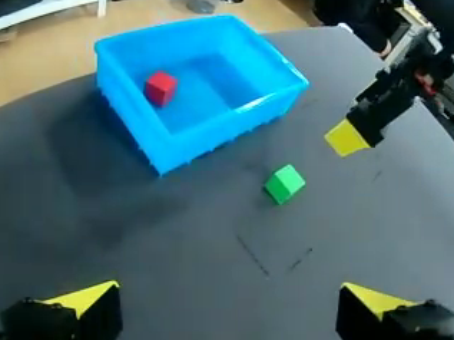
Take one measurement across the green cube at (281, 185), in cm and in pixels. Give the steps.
Physical size ≈ 4.5 cm
Edge pixels: (268, 197), (298, 172)
Size in the image = √((298 - 268)² + (197 - 172)²) = 39 px
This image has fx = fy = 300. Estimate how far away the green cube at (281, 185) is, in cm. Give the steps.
Distance from the camera = focal length × physical size / size in the image = 300 × 4.5 / 39 = 34.6 cm
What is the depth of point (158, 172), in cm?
32.0
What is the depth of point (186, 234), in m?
0.296
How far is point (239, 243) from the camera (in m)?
0.309
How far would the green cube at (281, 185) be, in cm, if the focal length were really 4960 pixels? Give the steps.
Distance from the camera = focal length × physical size / size in the image = 4960 × 4.5 / 39 = 572.3 cm
